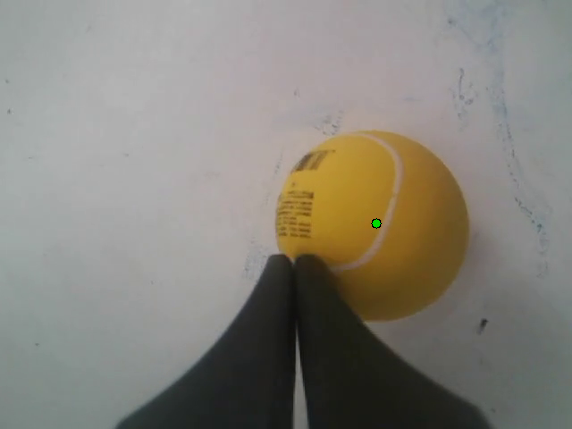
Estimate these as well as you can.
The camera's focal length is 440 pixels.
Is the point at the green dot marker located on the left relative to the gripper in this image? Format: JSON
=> {"value": false}
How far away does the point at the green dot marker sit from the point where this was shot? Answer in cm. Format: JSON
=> {"value_cm": 11.5}
